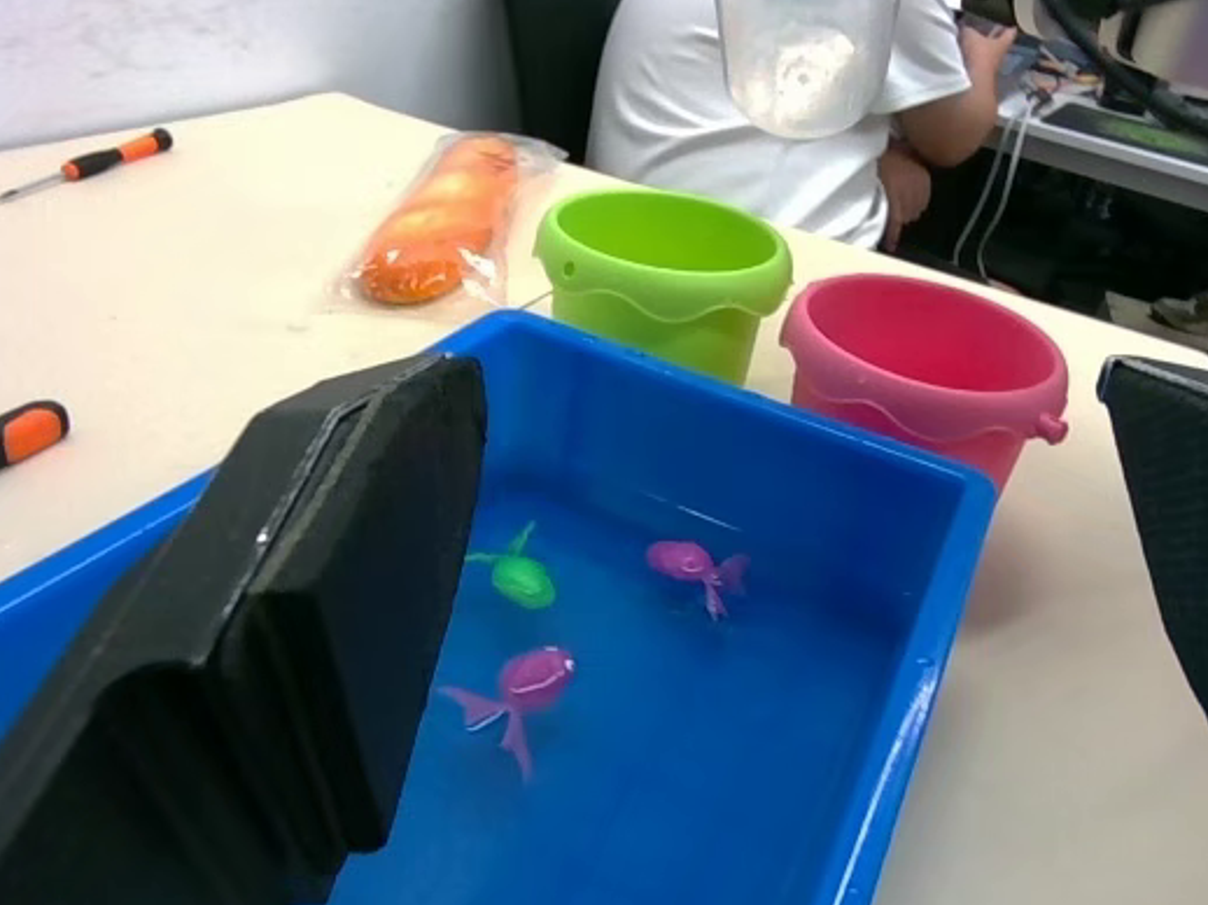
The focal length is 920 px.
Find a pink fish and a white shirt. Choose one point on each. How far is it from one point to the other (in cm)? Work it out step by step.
Pink fish: pixel (677, 560), depth ≈ 33.2 cm
White shirt: pixel (668, 122), depth ≈ 95.3 cm
Gap across the image ≈ 36.4 cm
Depth gap = 95.3 - 33.2 = 62.1 cm
Total distance = sqrt(gap across the image^2 + depth gap^2) = sqrt(36.4^2 + 62.1^2) = 72.0 cm
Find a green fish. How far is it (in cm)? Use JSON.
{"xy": [523, 579], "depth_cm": 30.8}
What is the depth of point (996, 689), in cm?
32.8
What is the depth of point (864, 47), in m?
0.395
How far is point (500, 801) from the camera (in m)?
0.248
